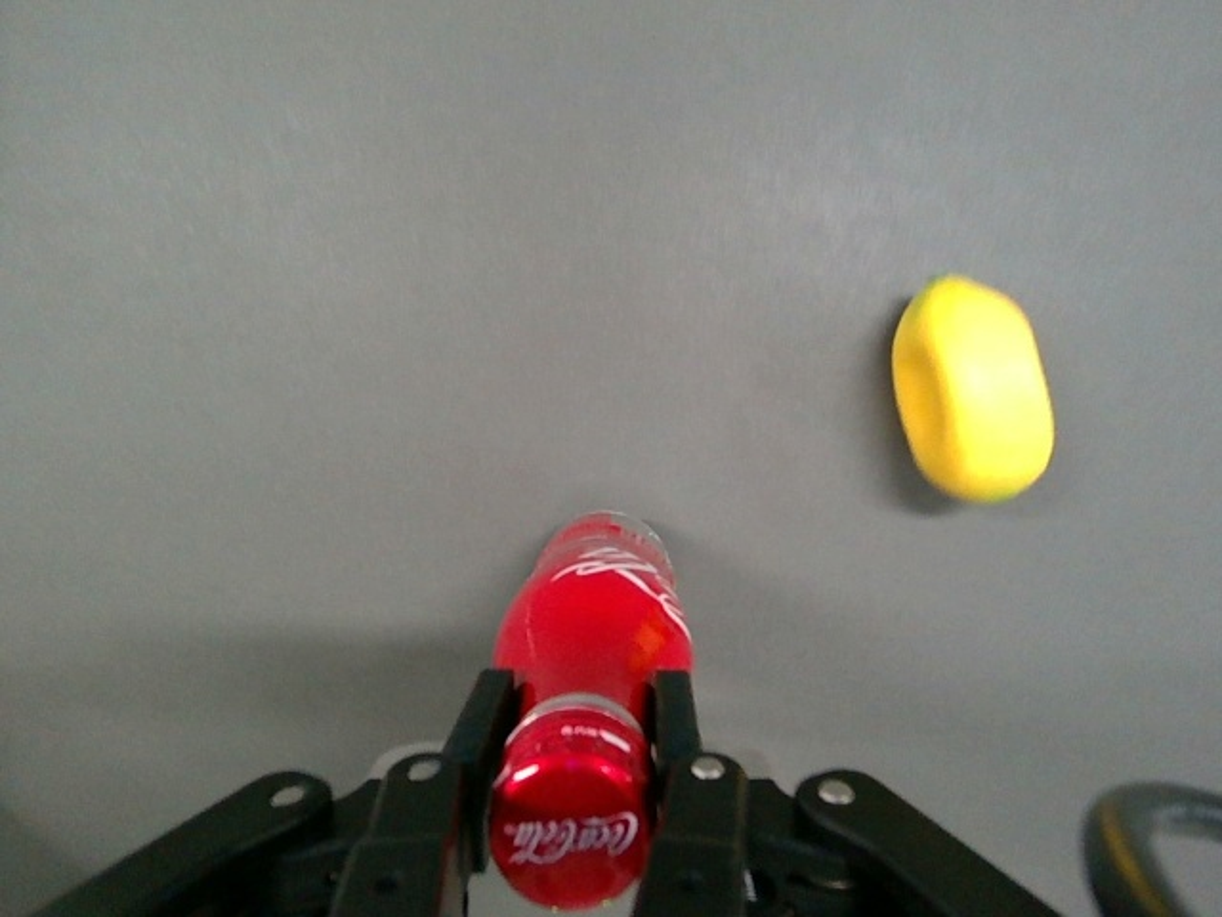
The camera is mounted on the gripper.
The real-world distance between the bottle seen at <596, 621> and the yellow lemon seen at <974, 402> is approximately 17.7cm.
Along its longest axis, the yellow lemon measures 8.6cm.
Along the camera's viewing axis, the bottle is 15.9cm out.
